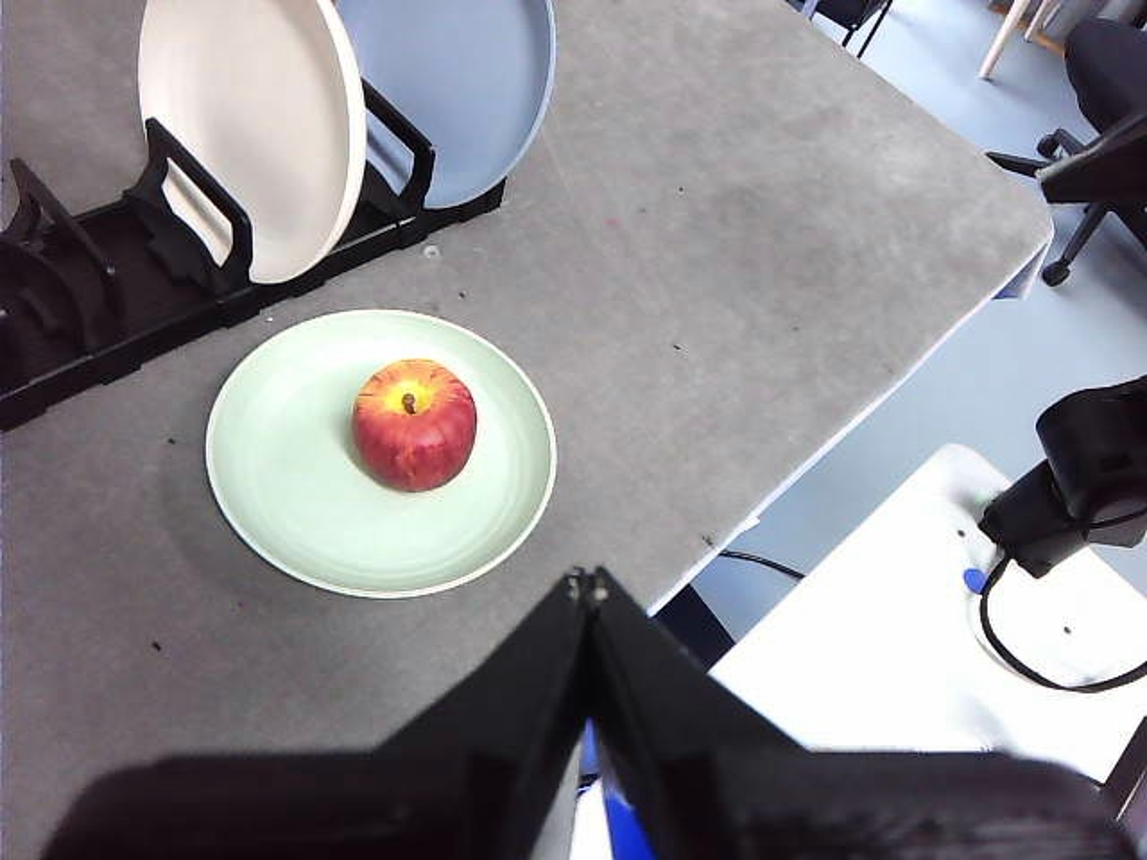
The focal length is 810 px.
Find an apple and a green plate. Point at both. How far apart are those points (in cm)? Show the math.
Apple: at (416, 416), depth ≈ 45.9 cm
Green plate: at (293, 484), depth ≈ 47.4 cm
Difference in the image plane ≈ 8.5 cm
Depth difference = 47.4 - 45.9 = 1.5 cm
Distance = sqrt(difference in the image plane^2 + depth difference^2) = sqrt(8.5^2 + 1.5^2) = 8.6 cm
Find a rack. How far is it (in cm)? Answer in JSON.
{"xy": [113, 285], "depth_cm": 44.6}
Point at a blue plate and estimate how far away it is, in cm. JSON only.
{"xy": [463, 67], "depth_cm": 57.7}
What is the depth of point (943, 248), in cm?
76.0
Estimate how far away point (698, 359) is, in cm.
60.9
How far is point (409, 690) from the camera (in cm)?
43.2
